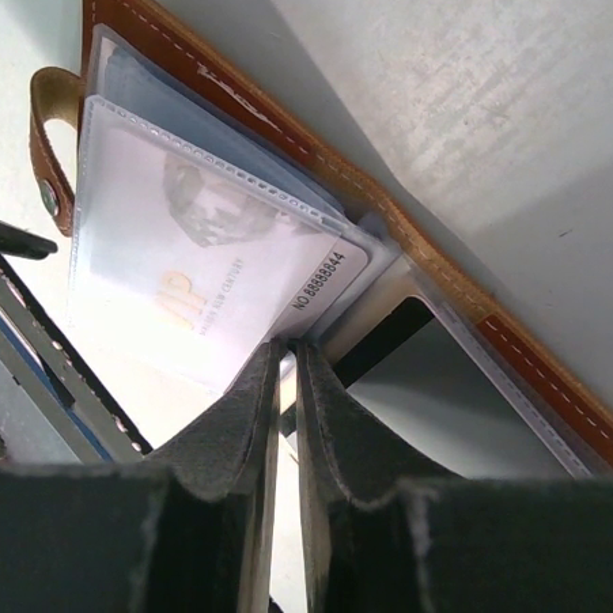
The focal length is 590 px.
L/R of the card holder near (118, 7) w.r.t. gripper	left
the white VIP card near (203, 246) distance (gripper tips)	4 cm
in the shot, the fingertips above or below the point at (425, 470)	above
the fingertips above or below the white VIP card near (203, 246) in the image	below
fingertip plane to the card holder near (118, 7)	3 cm
